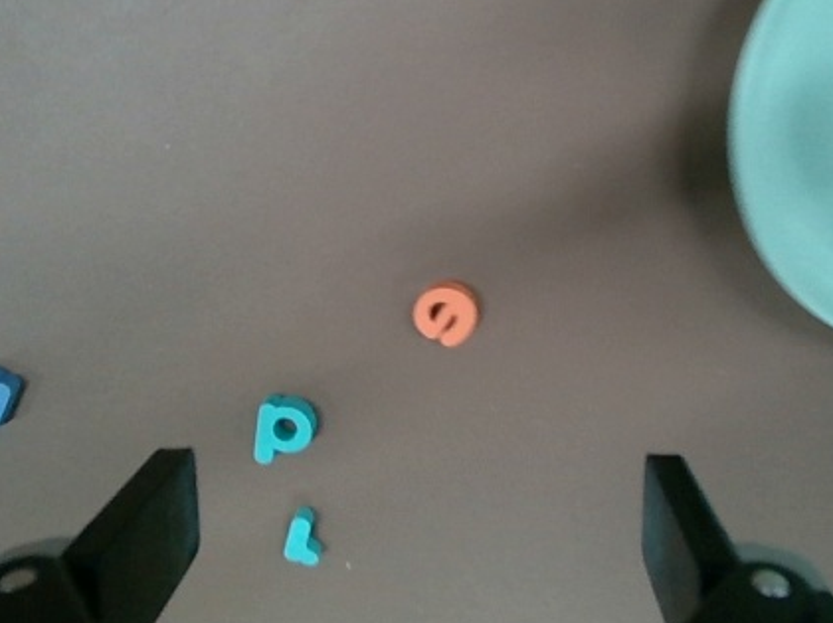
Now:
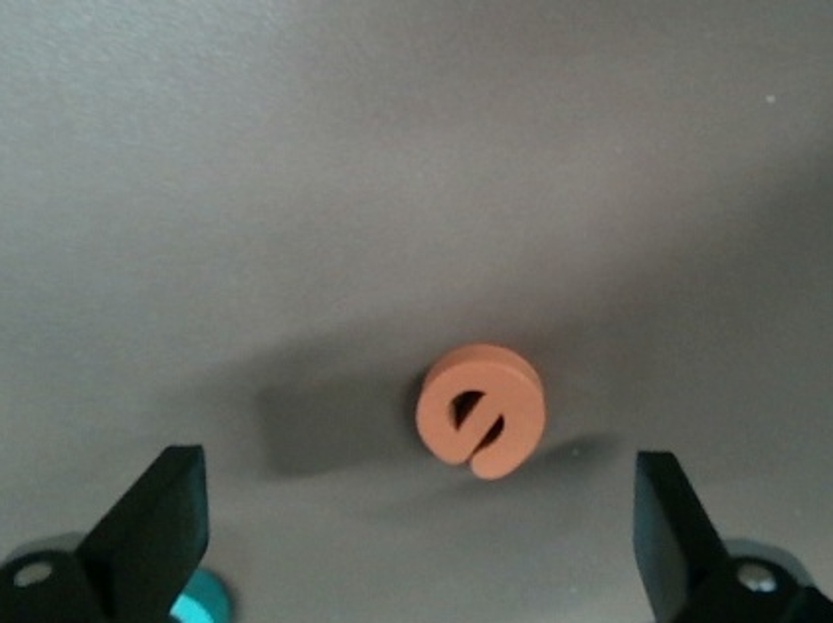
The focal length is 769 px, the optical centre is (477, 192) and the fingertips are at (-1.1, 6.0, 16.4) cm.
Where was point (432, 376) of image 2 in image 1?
[421, 295]
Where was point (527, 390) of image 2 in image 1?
[466, 302]
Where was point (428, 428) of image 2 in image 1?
[418, 321]
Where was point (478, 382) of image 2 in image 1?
[443, 298]
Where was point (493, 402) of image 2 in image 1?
[450, 308]
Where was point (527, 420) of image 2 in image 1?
[467, 317]
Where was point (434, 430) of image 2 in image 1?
[421, 322]
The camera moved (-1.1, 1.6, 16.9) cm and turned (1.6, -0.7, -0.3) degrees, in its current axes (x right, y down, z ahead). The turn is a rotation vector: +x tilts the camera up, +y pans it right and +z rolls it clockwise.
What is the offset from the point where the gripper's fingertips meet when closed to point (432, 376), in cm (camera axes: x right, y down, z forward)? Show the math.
Same point in image 1: (421, 295)
Lens distortion: small
Without the rotation = (421, 295) rotated by (-1.6, 0.7, 0.3) degrees = (430, 317)
Disparity in y = 317 - 376 = -59 px
Pixels from centre = 317 - 192 = 125 px
Depth = (focal length * move down - pixels from centre * move ahead) / disparity = (769 * 1.6 - 125 * 16.9) / (-59) = (1230.4 - 2112.5) / (-59) = -882.1 / (-59) = 15.0 cm
Right of the camera = (x - centre x) * depth / focal length = (432 - 477) * 15.0 / 769 = -0.9 cm
Down from the camera = (y - centre y) * depth / focal length = (376 - 192) * 15.0 / 769 = 3.6 cm
From the fingertips = (right, down, depth) - fingertips = (-0.9, 3.6, 15.0) - (-1.1, 6.0, 16.4) = (0.2, -2.4, -1.4) cm
Between the fingers? no
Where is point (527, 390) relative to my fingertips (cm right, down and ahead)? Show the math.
Same point in image 1: (466, 302)
Lens distortion: small
Without the rotation = (466, 302) rotated by (-1.6, 0.7, 0.3) degrees = (475, 324)
Disparity in y = 324 - 390 = -66 px
Pixels from centre = 324 - 192 = 132 px
Depth = (focal length * move down - pixels from centre * move ahead) / disparity = (769 * 1.6 - 132 * 16.9) / (-66) = (1230.4 - 2230.8) / (-66) = -1000.4 / (-66) = 15.2 cm
Right of the camera = (x - centre x) * depth / focal length = (527 - 477) * 15.2 / 769 = 1.0 cm
Down from the camera = (y - centre y) * depth / focal length = (390 - 192) * 15.2 / 769 = 3.9 cm
From the fingertips = (right, down, depth) - fingertips = (1.0, 3.9, 15.2) - (-1.1, 6.0, 16.4) = (2.1, -2.1, -1.2) cm
Between the fingers? no
